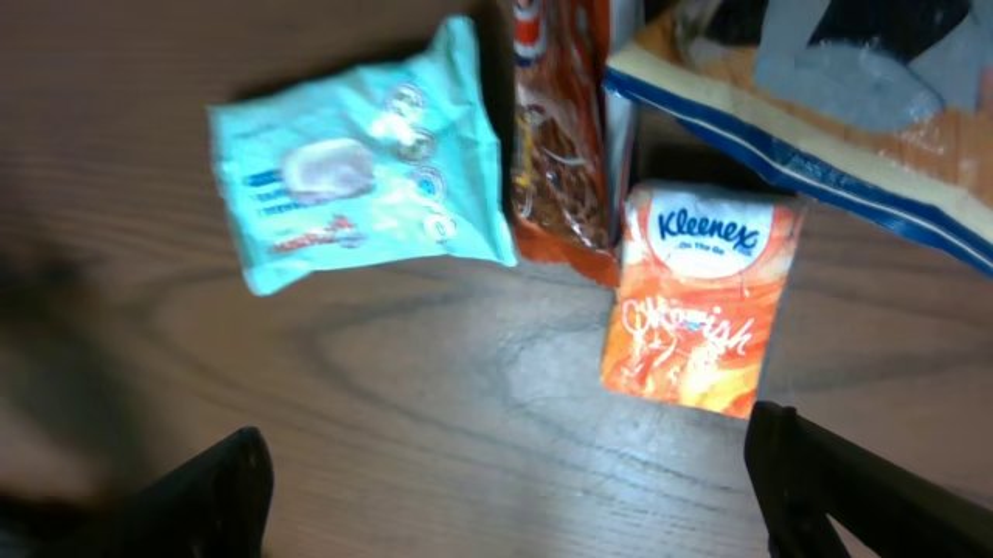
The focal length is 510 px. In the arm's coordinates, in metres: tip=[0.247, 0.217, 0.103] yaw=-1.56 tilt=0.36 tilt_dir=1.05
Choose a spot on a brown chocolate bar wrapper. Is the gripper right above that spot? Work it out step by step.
Brown chocolate bar wrapper: at (560, 171)
Where the gripper would land: (581, 297)
Error right in the image: about -0.003 m
Error up in the image: about 0.051 m
Image right, in the arm's axes = (cos(yaw), sin(yaw)) = (cos(-1.56), sin(-1.56)) = (0.011, -1.000)
Image up, in the arm's axes = (-sin(yaw), cos(yaw)) = (1.000, 0.011)
Move = error right * image right + error up * image up = -0.003 * (0.011, -1.000) + 0.051 * (1.000, 0.011) = (0.051, 0.004) m
Target = tip + move = (0.247, 0.217) + (0.051, 0.004) = (0.298, 0.221) m
Distance to move = sqrt(0.051^2 + 0.004^2) = 0.051 m
Lined up (within 0.02 m)? 0.051 >= 0.02, so no
